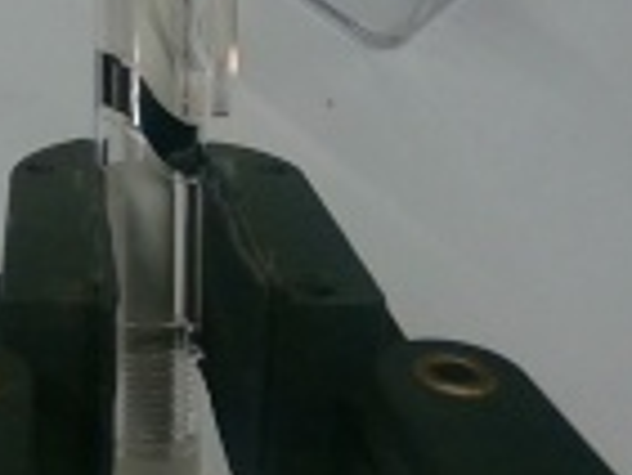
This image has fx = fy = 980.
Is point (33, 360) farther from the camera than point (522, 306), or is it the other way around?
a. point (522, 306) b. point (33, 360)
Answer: a.
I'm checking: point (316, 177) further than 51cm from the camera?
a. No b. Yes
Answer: a.
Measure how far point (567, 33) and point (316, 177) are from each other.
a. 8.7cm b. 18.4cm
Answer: a.
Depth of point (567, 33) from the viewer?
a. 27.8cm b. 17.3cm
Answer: a.
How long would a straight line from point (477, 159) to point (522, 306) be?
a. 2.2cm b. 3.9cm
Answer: b.
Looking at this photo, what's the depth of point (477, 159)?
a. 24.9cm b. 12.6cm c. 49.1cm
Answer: a.
